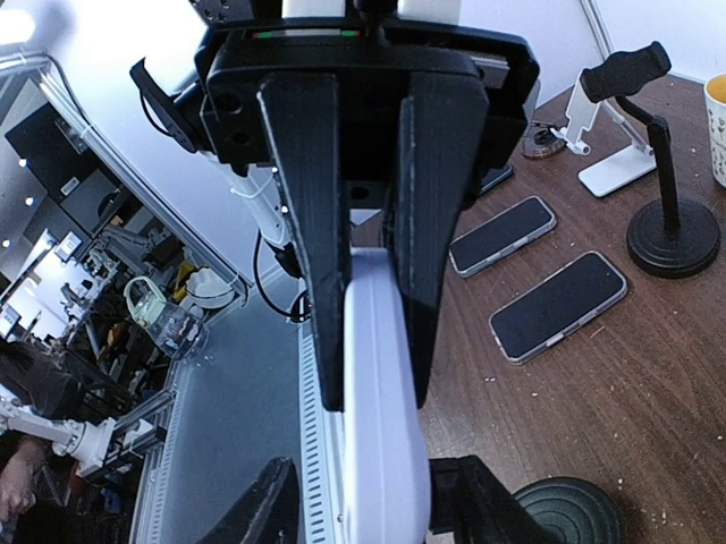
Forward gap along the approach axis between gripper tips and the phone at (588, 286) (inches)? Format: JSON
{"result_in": 10.3}
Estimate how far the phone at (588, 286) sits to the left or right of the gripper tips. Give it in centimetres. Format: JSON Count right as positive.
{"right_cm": 22.8}
